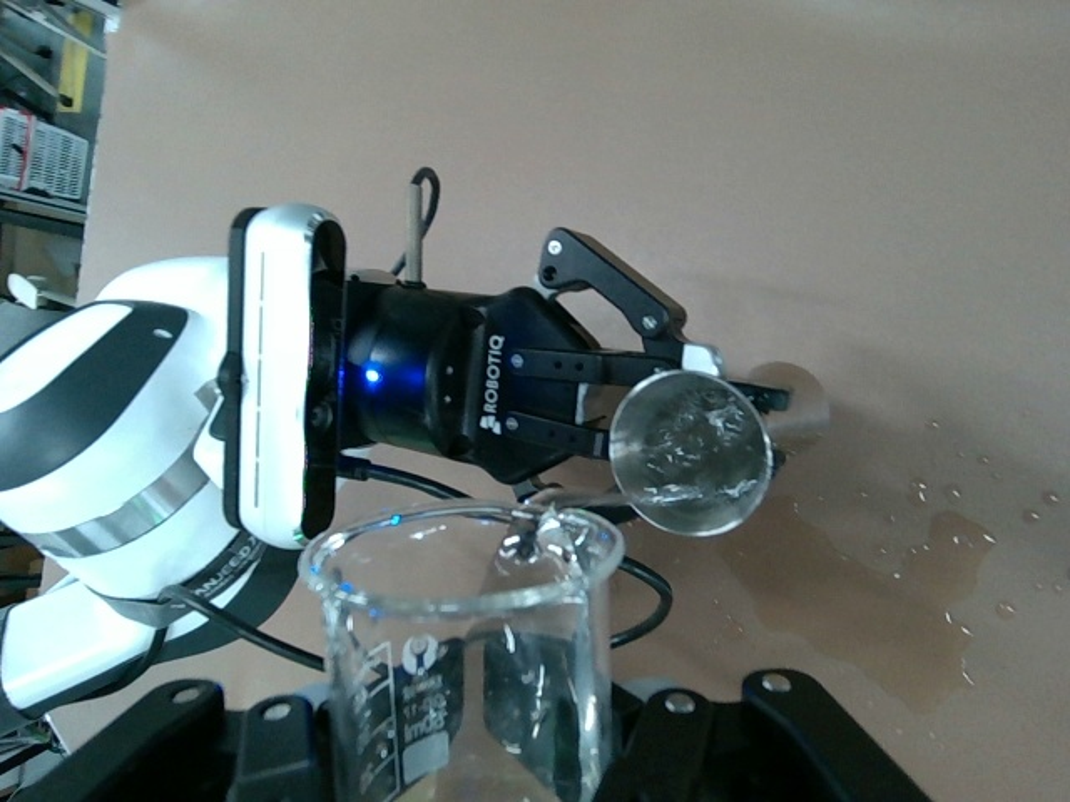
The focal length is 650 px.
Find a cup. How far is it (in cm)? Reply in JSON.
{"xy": [465, 609], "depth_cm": 10.0}
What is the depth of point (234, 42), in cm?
77.6
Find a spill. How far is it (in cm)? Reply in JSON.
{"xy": [871, 619], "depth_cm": 36.9}
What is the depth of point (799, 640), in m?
0.392
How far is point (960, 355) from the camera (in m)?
0.346
